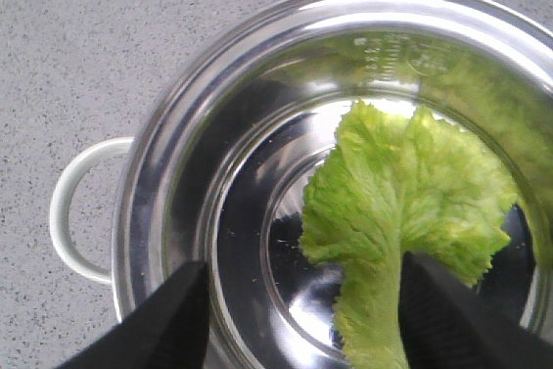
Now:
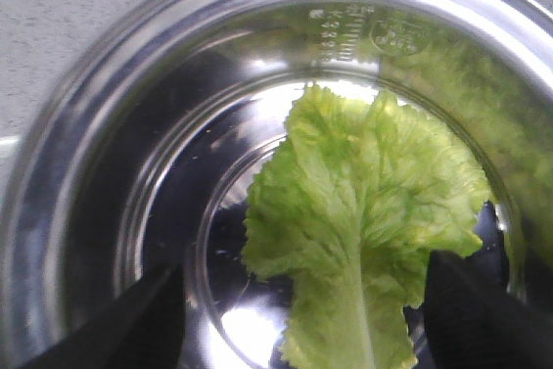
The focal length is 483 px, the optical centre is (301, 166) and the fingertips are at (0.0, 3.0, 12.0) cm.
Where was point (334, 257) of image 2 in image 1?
[378, 246]
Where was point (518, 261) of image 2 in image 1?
[545, 259]
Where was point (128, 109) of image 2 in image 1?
[210, 119]
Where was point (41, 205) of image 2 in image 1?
[150, 186]
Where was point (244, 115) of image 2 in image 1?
[300, 127]
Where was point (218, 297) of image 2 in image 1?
[278, 278]
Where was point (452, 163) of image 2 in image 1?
[483, 170]
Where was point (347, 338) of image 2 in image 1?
[389, 313]
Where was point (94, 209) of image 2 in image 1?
[185, 197]
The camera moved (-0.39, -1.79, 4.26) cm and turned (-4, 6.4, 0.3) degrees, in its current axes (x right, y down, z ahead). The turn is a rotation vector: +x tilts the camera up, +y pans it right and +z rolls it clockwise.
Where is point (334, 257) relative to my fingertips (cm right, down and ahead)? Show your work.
Same point in image 1: (378, 246)
Lens distortion: small
With the camera's turn undone = (378, 246) rotated by (4, -6.4, -0.3) degrees = (323, 211)
Parallax in y = 211 − 257 = -46 px
Pixels from centre = 211 − 166 = 45 px
Depth = (focal length × move down − pixels from centre × move ahead) ÷ parallax = (483 × (-1.79) − 45 × 4.26) ÷ (-46) = (-864.57 − 191.7) ÷ (-46) = -1056.27 ÷ (-46) = 23.0 cm
Right of the camera = (x − centre x) × depth ÷ focal length = (334 − 301) × 23.0 ÷ 483 = 1.6 cm
Down from the camera = (y − centre y) × depth ÷ focal length = (257 − 166) × 23.0 ÷ 483 = 4.3 cm
Offset = (right, down, depth) − fingertips = (1.6, 4.3, 23.0) − (0.0, 3.0, 12.0) = (1.6, 1.3, 11.0) cm
If I closed now, would that point be between the fingertips? no
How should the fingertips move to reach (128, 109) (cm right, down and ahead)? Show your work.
Same point in image 1: (210, 119)
Lens distortion: small
With the camera's turn undone = (210, 119) rotated by (4, -6.4, -0.3) degrees = (151, 83)
Parallax in y = 83 − 109 = -26 px
Pixels from centre = 83 − 166 = -83 px
Depth = (focal length × move down − pixels from centre × move ahead) ÷ parallax = (483 × (-1.79) − (-83) × 4.26) ÷ (-26) = (-864.57 − (-353.58)) ÷ (-26) = -510.99 ÷ (-26) = 19.7 cm
Right of the camera = (x − centre x) × depth ÷ focal length = (128 − 301) × 19.7 ÷ 483 = -7.1 cm
Down from the camera = (y − centre y) × depth ÷ focal length = (109 − 166) × 19.7 ÷ 483 = -2.3 cm
Offset = (right, down, depth) − fingertips = (-7.1, -2.3, 19.7) − (0.0, 3.0, 12.0) = (-7.1, -5.3, 7.7) cm
If I closed now, would that point be between the fingertips? no
